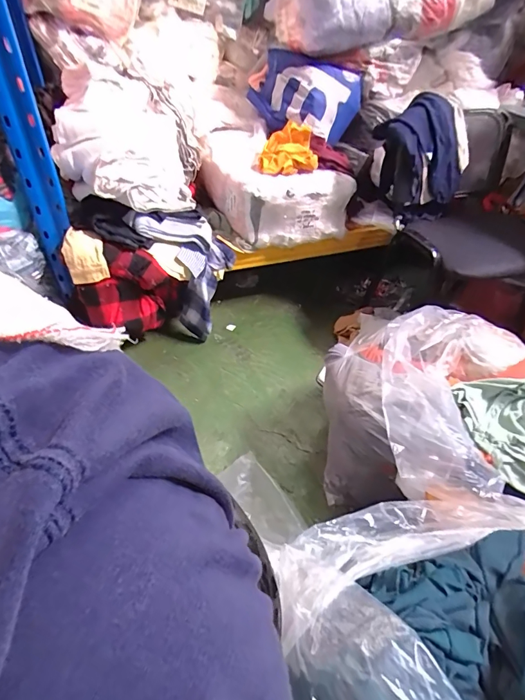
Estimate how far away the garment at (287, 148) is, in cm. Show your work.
Opposite edges: (256, 161), (318, 161)
Real size ~ 22.0 cm
Size in pixels = 318 - 256 = 62 px
Focal length ~ 390 px
Depth = focal length * real size / size in pixels = 390 * 22.0 / 62 = 138.4 cm
